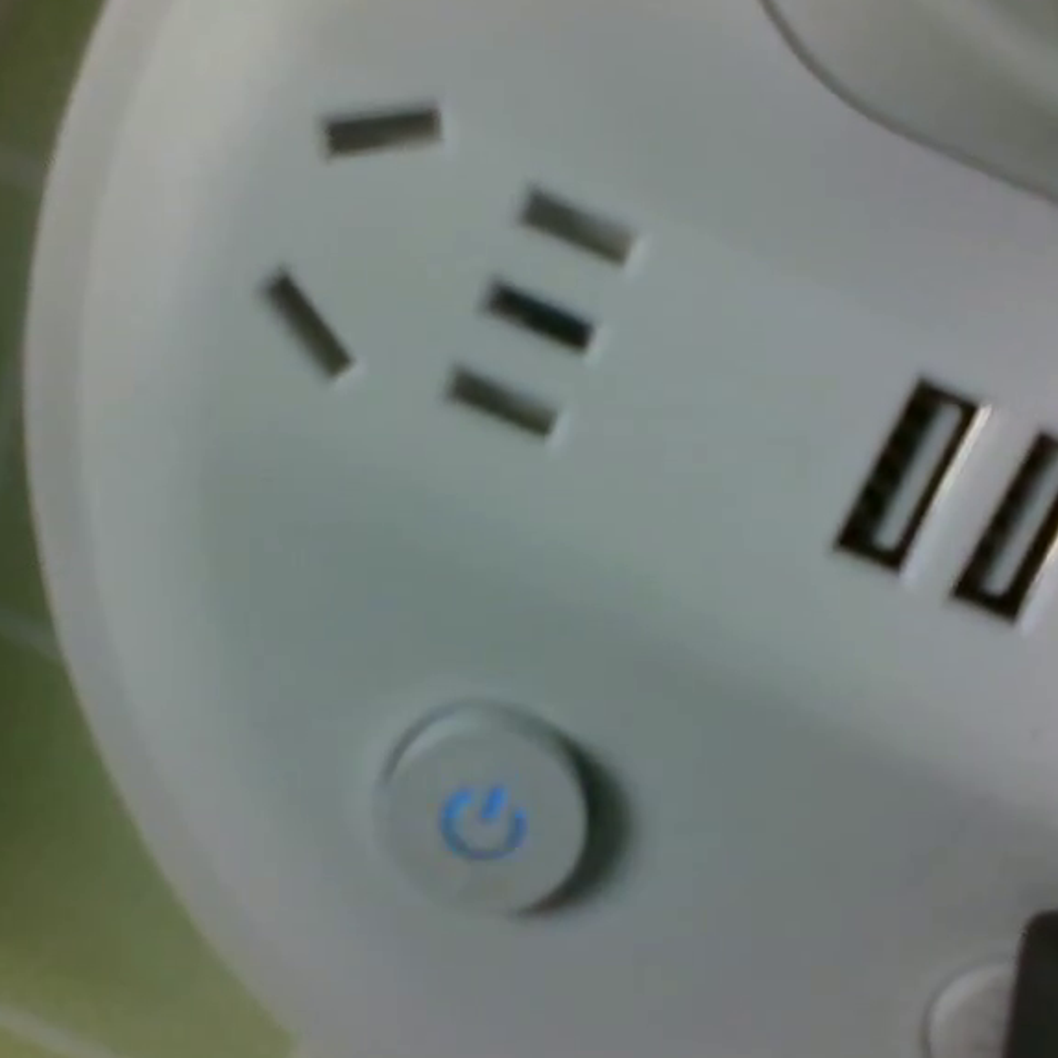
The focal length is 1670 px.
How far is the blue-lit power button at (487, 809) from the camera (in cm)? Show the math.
True span ≈ 1.5 cm
Edges: (383, 784), (585, 834)
Span in pixels = sqrt((585 - 383)^2 + (834 - 784)^2) = 208 px
Distance = focal length * true span / span in pixels = 1670 * 1.5 / 208 = 12.0 cm
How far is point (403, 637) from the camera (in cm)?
11.9
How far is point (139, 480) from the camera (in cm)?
11.8
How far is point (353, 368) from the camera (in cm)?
11.3
